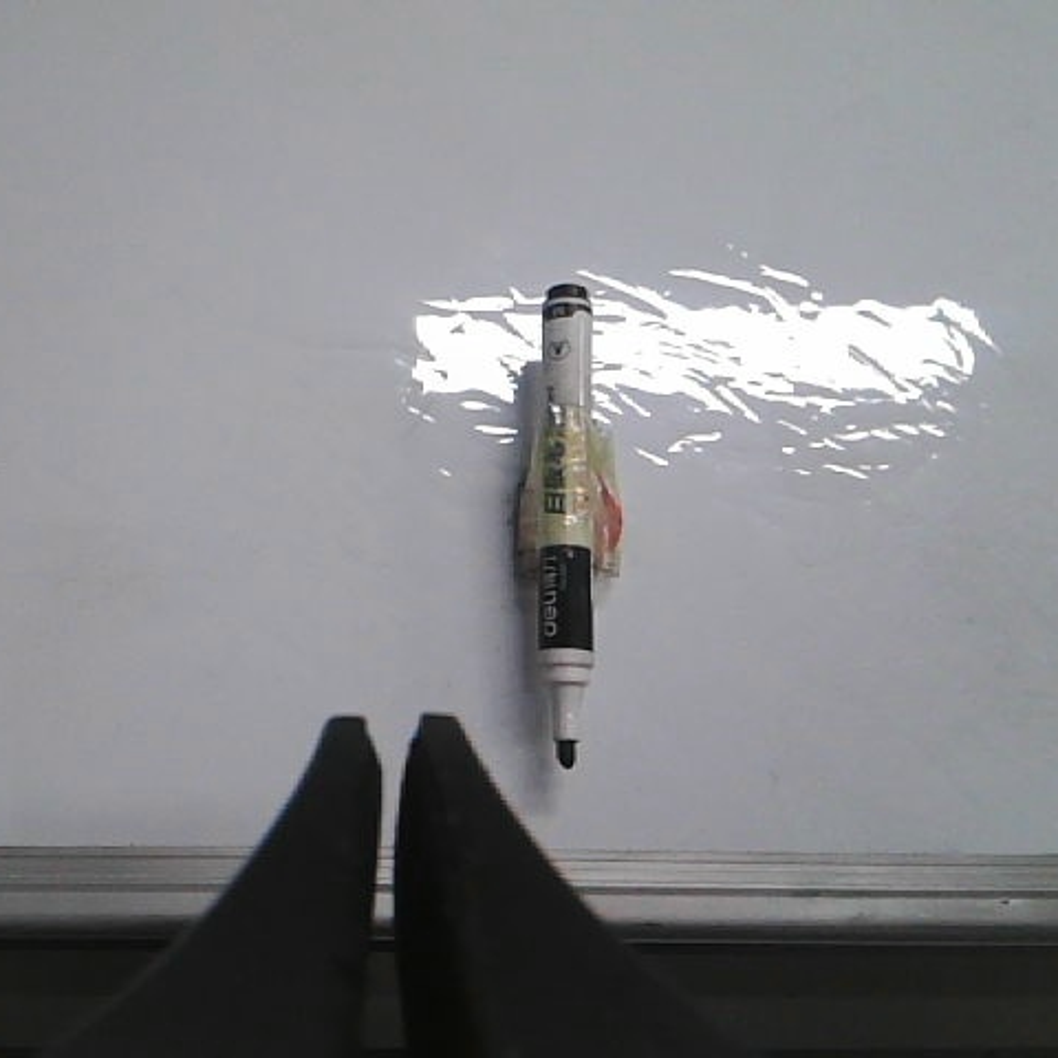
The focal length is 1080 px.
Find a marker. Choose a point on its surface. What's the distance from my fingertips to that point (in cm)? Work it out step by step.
Where the fingertips would meet: pixel (392, 793), depth ≈ 11.6 cm
Marker: pixel (563, 468), depth ≈ 30.0 cm
Forward = object depth - fingertip depth = 30.0 - 11.6 = 18.4 cm
Right of the fingertips ≈ 4.7 cm
Down from the fingertips ≈ -3.8 cm
Total distance = √(forward² + right² + down²) = √(18.4² + 4.7² + (-3.8)²) = 19.4 cm
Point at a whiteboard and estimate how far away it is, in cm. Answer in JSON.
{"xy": [113, 342], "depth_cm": 33.3}
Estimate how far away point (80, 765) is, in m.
0.29
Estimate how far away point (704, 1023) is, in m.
0.07
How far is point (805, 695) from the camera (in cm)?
30.9
